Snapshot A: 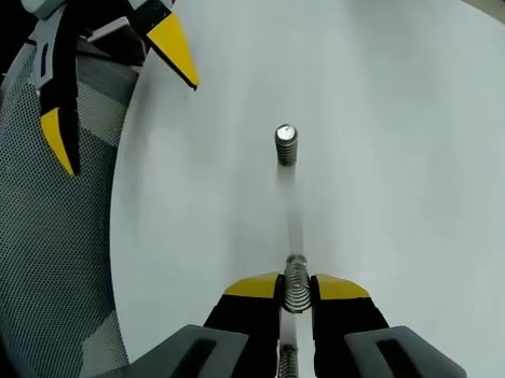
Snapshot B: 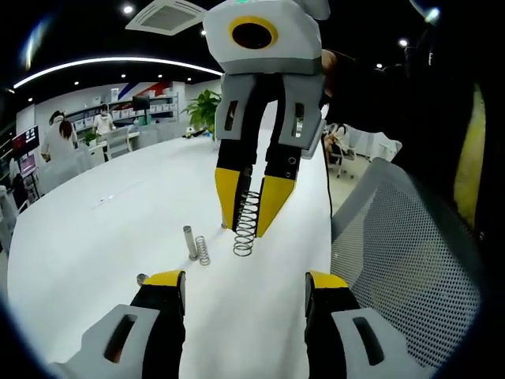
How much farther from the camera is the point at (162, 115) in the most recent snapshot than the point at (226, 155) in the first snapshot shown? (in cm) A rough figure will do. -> 472 cm
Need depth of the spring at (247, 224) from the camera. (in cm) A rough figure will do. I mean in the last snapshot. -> 12 cm
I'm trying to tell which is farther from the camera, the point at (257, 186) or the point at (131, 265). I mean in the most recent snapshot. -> the point at (257, 186)
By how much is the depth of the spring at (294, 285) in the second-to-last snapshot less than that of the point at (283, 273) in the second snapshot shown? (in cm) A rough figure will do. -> 10 cm
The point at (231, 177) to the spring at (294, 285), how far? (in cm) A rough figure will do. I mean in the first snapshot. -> 12 cm
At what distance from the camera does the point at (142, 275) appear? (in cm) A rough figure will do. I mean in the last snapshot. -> 13 cm
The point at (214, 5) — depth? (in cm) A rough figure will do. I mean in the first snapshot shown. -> 26 cm
